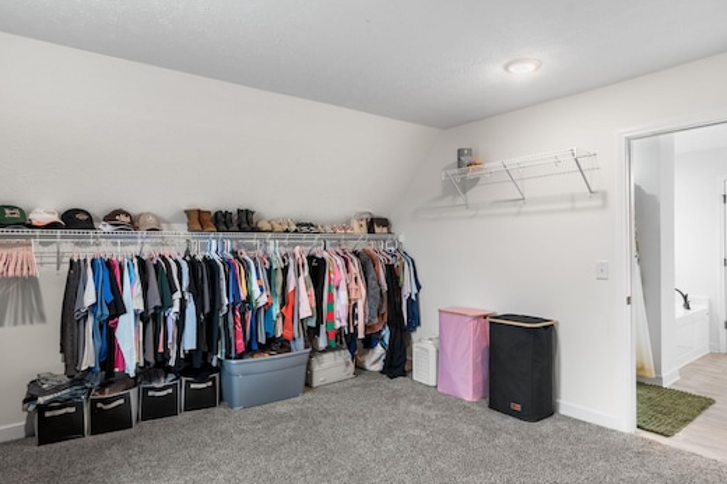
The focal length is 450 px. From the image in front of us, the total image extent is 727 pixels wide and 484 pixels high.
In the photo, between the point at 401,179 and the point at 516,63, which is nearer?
the point at 516,63

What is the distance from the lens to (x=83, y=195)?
3.31 meters

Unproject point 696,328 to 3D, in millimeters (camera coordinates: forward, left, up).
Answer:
(5083, -3798, -980)

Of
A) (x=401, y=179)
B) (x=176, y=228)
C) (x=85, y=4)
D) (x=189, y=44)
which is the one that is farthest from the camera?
(x=401, y=179)

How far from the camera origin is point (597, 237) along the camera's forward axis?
3.27 meters

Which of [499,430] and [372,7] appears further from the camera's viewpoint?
[499,430]

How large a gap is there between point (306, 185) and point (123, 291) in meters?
1.87

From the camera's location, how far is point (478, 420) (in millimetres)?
3316

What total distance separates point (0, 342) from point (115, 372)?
76 cm

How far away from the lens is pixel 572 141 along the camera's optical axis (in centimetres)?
343

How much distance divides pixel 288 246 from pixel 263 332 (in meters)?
1.00

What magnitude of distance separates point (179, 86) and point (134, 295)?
1.49 metres

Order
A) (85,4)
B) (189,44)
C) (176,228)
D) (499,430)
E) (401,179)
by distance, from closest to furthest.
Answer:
1. (85,4)
2. (189,44)
3. (499,430)
4. (176,228)
5. (401,179)

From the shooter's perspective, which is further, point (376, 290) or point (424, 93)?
point (376, 290)

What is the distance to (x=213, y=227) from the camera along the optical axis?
3754 mm

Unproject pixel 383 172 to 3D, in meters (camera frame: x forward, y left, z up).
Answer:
(4.65, -0.21, 0.72)

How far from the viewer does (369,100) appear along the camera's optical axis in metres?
3.56

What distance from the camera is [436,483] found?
2.46 metres

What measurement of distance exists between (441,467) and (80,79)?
3.20 meters

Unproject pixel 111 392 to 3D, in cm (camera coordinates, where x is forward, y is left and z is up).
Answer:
(319, 180, -107)

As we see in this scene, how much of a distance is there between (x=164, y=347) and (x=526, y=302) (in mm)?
2876

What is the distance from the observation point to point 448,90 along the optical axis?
3.31 meters

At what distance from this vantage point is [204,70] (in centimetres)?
293
